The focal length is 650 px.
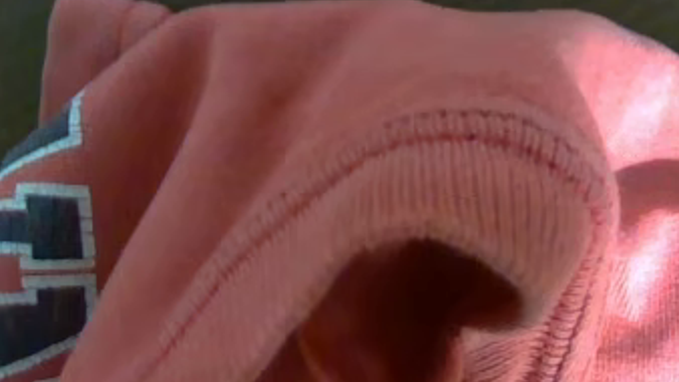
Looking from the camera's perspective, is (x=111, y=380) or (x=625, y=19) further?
(x=625, y=19)

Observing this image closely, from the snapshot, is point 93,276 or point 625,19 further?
point 625,19

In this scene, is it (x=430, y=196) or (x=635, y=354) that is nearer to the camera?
(x=430, y=196)

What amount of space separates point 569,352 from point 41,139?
3.17 inches

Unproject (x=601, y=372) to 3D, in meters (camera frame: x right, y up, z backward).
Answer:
(0.045, -0.031, -0.105)

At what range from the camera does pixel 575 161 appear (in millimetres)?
67

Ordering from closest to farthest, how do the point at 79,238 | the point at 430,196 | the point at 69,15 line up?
the point at 430,196 → the point at 79,238 → the point at 69,15

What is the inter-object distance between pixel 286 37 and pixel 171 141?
22 millimetres

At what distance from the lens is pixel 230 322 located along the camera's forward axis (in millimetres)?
67

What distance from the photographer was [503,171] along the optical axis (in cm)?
6.5

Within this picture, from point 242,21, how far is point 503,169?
47mm

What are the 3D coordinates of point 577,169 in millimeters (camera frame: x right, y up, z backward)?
(25, 2, -67)

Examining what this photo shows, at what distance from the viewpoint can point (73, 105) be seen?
0.096 meters

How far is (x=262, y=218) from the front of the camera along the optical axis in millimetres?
69

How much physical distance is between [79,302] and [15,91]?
6.7 cm

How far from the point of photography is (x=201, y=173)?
84 millimetres

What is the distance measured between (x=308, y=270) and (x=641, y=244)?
6.5cm

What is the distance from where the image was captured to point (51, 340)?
9.2 cm

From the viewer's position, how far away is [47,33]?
13.9 cm

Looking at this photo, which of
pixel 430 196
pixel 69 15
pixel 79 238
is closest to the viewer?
pixel 430 196

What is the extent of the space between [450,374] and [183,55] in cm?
5.8

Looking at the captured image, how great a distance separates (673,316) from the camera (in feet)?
0.339

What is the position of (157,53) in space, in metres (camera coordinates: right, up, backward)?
(-0.025, 0.019, -0.097)
